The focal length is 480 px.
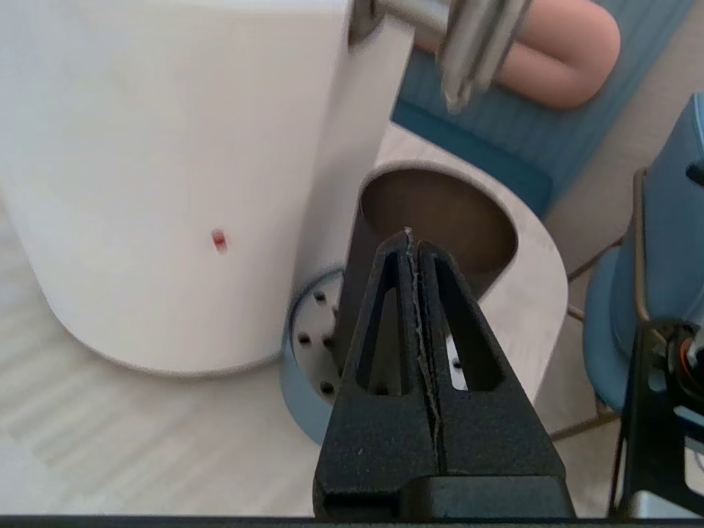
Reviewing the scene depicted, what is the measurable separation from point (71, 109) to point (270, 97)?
2.67 inches

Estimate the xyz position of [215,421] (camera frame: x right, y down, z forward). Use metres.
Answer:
(-0.085, 0.099, 0.301)

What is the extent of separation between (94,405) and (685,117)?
3.345ft

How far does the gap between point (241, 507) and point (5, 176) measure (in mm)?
205

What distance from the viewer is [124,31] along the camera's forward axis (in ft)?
0.47

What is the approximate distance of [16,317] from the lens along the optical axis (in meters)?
0.32

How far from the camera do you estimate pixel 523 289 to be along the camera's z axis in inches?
16.65

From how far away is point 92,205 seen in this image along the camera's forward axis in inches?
7.84

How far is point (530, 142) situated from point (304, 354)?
115.1 cm

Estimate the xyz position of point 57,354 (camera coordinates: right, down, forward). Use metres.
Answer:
(-0.189, 0.058, 0.311)

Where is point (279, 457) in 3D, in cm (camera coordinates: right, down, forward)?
(-4.4, 11.9, 29.2)

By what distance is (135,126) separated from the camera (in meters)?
0.17

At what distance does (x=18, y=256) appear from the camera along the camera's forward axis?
356 mm

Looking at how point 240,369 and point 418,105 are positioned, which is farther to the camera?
point 418,105

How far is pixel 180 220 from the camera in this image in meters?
0.20

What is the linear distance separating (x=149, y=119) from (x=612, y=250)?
1135 millimetres

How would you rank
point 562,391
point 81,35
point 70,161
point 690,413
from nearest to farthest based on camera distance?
point 81,35 → point 70,161 → point 690,413 → point 562,391

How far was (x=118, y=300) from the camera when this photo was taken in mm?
245

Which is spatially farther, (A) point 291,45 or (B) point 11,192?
(B) point 11,192

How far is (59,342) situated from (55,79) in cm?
21.4

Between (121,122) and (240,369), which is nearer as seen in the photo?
(121,122)

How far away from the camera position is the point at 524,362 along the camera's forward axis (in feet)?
1.19

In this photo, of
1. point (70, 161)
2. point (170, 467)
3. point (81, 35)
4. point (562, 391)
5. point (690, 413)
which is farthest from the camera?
point (562, 391)
